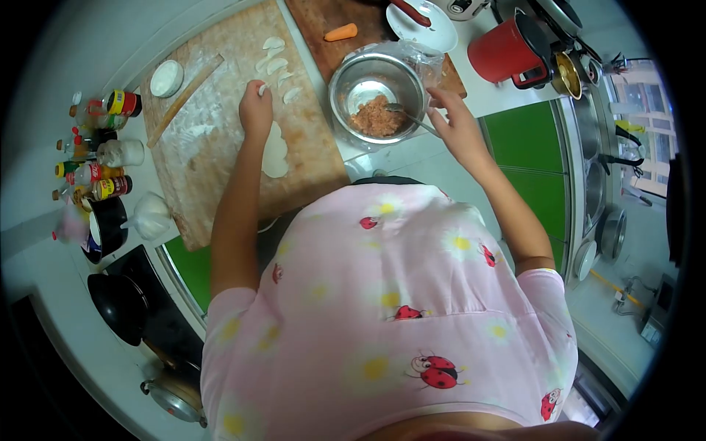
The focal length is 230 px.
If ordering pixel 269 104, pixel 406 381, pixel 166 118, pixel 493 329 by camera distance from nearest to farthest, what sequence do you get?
pixel 406 381 → pixel 493 329 → pixel 269 104 → pixel 166 118

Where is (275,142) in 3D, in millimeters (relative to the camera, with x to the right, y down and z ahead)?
(-146, -153, 479)

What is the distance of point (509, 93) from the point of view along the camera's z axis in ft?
1.57

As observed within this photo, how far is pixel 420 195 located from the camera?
0.34 metres

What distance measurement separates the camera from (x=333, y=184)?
0.51 metres

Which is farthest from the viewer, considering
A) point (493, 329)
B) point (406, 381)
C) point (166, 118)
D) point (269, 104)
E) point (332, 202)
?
point (166, 118)

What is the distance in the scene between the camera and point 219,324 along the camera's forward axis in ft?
0.62

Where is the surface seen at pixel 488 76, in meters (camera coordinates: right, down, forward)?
(0.428, -0.386, 0.462)

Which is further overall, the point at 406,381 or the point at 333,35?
the point at 333,35

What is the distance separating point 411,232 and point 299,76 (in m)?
0.42

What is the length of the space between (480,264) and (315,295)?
0.612ft

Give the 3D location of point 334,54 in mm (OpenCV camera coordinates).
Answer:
(-14, -359, 429)

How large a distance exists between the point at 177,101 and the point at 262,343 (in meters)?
0.56

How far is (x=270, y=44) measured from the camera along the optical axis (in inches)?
15.71

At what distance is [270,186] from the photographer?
0.49 metres

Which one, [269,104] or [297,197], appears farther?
[297,197]

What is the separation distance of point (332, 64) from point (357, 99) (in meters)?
0.10

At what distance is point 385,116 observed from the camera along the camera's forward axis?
0.43 metres

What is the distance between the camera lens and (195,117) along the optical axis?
44.0 centimetres

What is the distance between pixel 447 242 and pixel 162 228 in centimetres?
66.4

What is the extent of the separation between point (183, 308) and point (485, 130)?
5.633ft

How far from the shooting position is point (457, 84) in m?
0.45

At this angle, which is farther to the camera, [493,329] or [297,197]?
[297,197]
